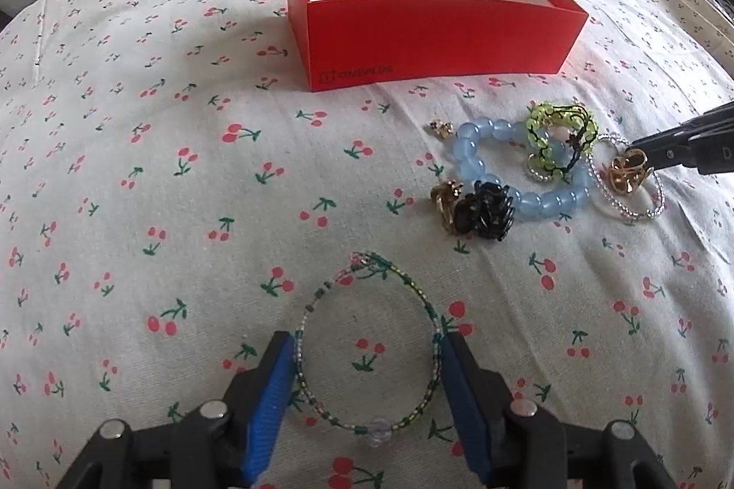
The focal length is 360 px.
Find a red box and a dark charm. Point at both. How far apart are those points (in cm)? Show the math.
Red box: at (356, 36), depth ~ 14.9 cm
Dark charm: at (488, 211), depth ~ 13.5 cm
Gap in the image plane ~ 10.2 cm
Depth gap = 14.9 - 13.5 = 1.4 cm
Total distance = sqrt(gap in the image plane**2 + depth gap**2) = sqrt(10.2**2 + 1.4**2) = 10.3 cm
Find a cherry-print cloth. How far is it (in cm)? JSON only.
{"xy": [141, 195], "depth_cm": 14.0}
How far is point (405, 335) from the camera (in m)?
0.124
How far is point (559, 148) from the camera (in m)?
0.163
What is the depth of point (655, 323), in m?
0.121
